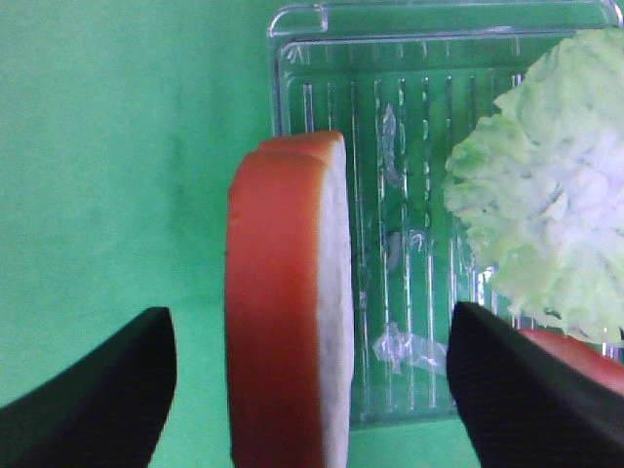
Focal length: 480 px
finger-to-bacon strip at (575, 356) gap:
149 millimetres
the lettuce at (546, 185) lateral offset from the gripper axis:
right 93 millimetres
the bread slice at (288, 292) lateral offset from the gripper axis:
left 4 millimetres
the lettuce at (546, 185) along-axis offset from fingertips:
77 millimetres
